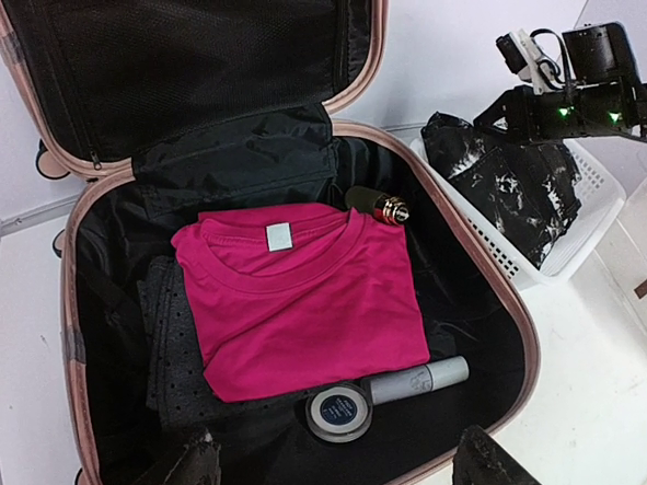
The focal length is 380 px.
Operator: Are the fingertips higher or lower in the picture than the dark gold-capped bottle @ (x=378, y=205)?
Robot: lower
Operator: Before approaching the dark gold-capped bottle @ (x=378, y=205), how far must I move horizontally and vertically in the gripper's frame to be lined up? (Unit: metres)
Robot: 0.05 metres to the right and 0.04 metres down
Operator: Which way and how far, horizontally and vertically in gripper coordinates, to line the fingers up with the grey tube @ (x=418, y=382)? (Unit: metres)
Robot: 0.08 metres to the right and 0.19 metres down
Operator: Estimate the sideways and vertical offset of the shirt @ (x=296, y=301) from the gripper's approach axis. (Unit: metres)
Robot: 0.04 metres to the left and 0.11 metres down
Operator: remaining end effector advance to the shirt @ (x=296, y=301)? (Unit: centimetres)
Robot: 25 centimetres
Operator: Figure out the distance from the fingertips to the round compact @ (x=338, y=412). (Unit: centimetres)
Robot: 26 centimetres
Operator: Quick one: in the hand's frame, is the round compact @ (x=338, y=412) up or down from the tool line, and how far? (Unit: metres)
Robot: 0.19 metres down
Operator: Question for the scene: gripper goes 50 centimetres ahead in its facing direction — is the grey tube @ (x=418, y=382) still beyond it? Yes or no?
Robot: no
